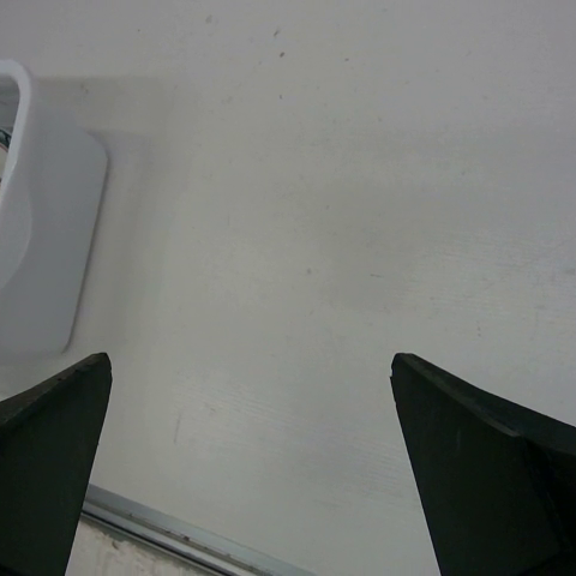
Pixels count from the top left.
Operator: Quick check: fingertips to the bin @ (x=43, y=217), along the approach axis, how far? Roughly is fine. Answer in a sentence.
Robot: The approach-axis offset between the TCP and the bin @ (x=43, y=217) is 11 inches.
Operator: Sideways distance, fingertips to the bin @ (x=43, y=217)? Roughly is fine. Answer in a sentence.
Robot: The lateral move that lines the hand up with the bin @ (x=43, y=217) is 8 inches to the left.
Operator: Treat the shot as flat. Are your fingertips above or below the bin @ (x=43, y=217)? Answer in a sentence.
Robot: In the shot, the fingertips are below the bin @ (x=43, y=217).
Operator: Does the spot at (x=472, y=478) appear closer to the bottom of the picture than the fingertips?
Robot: Yes.
